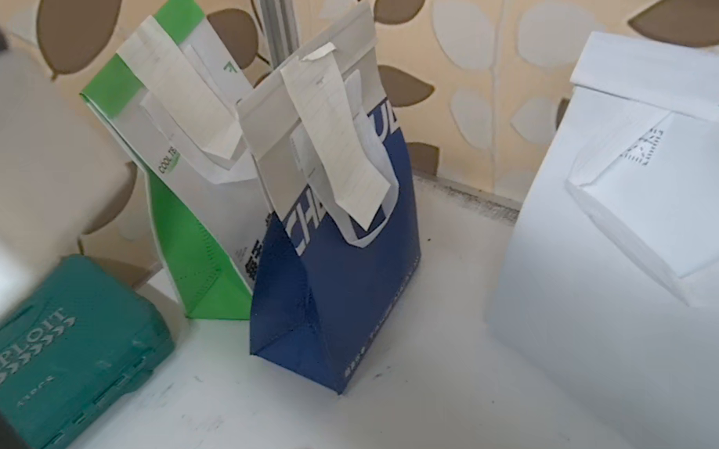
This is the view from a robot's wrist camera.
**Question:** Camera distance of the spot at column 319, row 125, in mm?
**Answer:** 398 mm

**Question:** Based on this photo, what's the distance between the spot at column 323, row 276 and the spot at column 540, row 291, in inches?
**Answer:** 7.4 in

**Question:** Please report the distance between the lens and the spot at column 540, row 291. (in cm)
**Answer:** 46.8 cm

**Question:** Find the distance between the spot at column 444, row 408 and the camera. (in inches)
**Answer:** 18.7 in

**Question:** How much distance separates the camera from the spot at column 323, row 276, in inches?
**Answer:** 16.3 in

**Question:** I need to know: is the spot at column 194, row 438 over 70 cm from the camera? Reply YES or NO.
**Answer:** NO

